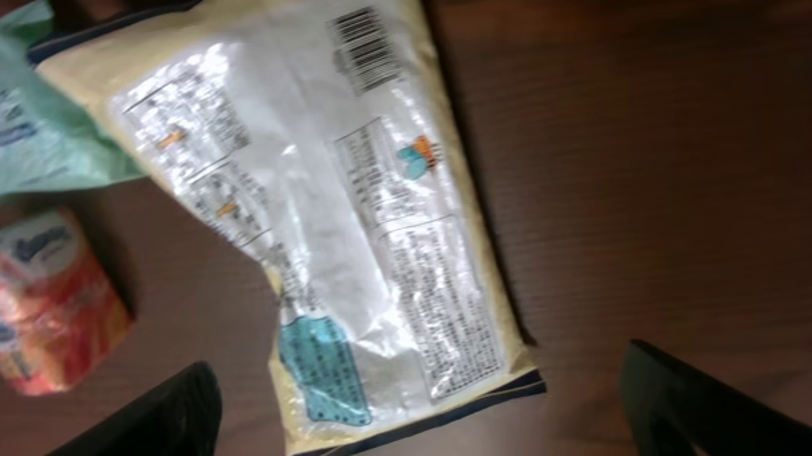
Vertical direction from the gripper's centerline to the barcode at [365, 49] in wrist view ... Up.
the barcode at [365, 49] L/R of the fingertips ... Left.
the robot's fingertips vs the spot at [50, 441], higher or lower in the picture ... Higher.
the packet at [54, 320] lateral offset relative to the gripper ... Left 6 in.
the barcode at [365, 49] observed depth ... 6 in.
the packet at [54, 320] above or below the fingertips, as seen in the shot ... Above.
